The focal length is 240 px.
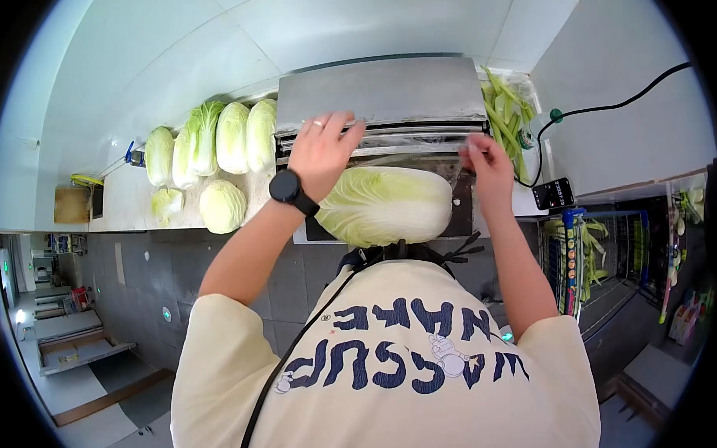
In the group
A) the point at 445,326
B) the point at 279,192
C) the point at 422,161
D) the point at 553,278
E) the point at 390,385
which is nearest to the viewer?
the point at 390,385

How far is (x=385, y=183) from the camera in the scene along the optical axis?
0.386m

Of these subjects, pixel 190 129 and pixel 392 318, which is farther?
pixel 190 129

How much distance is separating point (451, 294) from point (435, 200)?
171mm

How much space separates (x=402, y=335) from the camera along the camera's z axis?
0.775 feet

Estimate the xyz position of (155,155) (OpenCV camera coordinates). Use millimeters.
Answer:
(-833, -277, 696)

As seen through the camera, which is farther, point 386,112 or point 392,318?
point 386,112

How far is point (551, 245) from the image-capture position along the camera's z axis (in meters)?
0.758

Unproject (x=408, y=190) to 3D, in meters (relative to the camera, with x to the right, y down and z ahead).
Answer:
(0.082, -0.055, 0.393)

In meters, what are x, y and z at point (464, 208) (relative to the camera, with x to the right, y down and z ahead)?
(0.240, -0.033, 0.507)

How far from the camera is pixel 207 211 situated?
2.169 ft

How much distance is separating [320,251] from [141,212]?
1136 millimetres

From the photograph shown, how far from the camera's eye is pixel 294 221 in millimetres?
337

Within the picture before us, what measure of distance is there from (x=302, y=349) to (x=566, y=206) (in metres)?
0.660

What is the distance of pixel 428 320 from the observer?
0.843 ft

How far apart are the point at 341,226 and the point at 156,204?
102.0 cm

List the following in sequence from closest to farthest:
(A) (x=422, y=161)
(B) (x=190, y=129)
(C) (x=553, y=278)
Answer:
(A) (x=422, y=161) → (B) (x=190, y=129) → (C) (x=553, y=278)

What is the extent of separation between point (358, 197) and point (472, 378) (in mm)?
312

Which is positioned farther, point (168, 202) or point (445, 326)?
point (168, 202)

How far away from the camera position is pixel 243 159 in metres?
0.648

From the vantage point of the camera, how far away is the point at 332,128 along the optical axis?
0.297 m

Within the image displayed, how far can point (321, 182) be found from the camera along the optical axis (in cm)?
31.5

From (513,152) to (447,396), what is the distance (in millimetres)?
618
